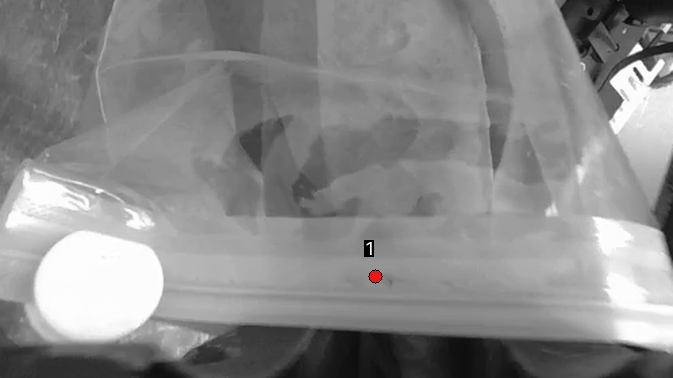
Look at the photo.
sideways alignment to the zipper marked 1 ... left by 0.5 cm
